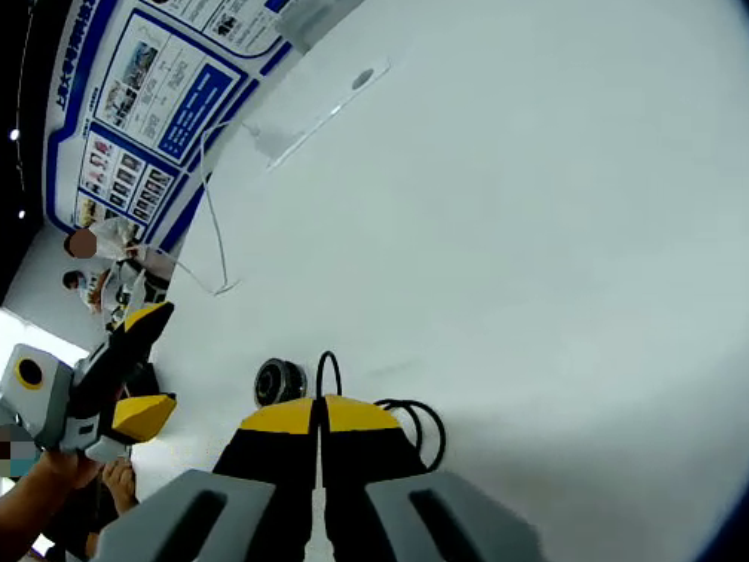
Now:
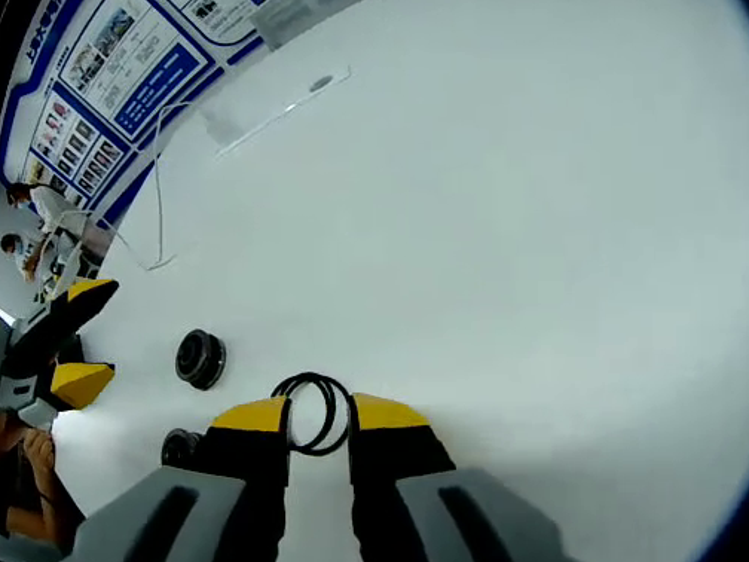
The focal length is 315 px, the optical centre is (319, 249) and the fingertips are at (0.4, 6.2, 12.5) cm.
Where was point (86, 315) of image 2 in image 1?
[147, 343]
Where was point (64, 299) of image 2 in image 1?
[121, 330]
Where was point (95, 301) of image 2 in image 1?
[153, 326]
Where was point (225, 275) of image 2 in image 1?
[293, 296]
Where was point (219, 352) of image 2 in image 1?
[299, 380]
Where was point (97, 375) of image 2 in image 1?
[159, 406]
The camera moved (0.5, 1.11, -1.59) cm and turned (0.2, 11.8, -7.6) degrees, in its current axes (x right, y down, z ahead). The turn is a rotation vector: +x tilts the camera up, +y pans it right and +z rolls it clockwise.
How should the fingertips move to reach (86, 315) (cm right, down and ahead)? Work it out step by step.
In image 1: (147, 343)
Lens distortion: too large to triangulate
Depth ≈ 18.1 cm
Right of the camera ≈ -17.1 cm
Down from the camera ≈ 4.9 cm
From the fingertips = (right, down, depth) − fingertips = (-17.1, 4.9, 18.1) − (0.4, 6.2, 12.5) = (-17.5, -1.3, 5.6) cm
Between the fingers? no
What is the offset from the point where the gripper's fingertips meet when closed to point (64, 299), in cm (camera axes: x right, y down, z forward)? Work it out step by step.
In image 1: (121, 330)
Lens distortion: too large to triangulate
Depth ≈ 17.7 cm
Right of the camera ≈ -19.2 cm
Down from the camera ≈ 3.8 cm
From the fingertips = (right, down, depth) − fingertips = (-19.2, 3.8, 17.7) − (0.4, 6.2, 12.5) = (-19.6, -2.4, 5.2) cm
Between the fingers? no
